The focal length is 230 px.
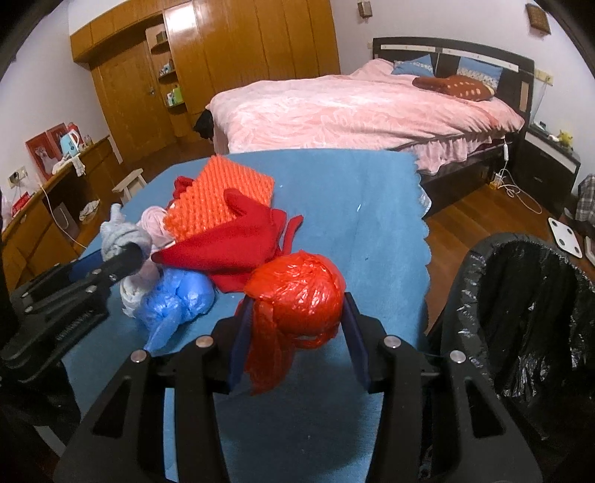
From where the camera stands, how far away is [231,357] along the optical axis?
0.230ft

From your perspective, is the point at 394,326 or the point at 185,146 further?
the point at 185,146

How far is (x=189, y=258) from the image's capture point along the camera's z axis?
0.18m

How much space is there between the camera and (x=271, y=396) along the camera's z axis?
0.14 m

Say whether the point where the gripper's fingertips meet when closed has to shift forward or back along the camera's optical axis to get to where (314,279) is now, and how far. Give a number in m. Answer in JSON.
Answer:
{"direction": "back", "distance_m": 0.019}

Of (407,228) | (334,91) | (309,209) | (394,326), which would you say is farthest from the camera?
(334,91)

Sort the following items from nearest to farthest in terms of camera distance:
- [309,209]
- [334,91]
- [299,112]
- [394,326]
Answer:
[394,326] < [309,209] < [299,112] < [334,91]

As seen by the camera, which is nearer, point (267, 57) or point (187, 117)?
point (267, 57)

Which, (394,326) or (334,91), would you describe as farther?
(334,91)

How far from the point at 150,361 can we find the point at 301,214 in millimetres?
239

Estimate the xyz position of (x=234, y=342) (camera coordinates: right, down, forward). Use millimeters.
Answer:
(-24, 37, 77)

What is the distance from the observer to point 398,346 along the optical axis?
70mm

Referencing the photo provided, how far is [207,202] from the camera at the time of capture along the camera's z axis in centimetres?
21.0

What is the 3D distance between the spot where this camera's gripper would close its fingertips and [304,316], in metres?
0.03

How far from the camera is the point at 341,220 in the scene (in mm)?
261

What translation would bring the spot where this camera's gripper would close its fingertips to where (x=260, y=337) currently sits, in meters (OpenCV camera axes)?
(-0.019, 0.008, -0.028)

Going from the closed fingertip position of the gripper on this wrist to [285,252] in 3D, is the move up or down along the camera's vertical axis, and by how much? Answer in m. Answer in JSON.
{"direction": "up", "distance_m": 0.028}

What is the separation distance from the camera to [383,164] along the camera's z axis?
1.135 feet

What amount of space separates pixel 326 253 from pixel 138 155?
3.77 m

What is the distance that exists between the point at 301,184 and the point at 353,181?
78 mm

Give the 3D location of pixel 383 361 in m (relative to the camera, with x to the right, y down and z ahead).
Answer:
(0.029, 0.041, 0.067)

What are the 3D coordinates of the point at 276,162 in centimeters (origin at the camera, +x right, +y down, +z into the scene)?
(-4.0, -15.2, 40.5)

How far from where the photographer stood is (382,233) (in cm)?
23.6

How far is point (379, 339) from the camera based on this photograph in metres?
0.08

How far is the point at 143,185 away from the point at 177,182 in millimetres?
1783

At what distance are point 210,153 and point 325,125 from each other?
6.289ft

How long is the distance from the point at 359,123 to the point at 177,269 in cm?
62.3
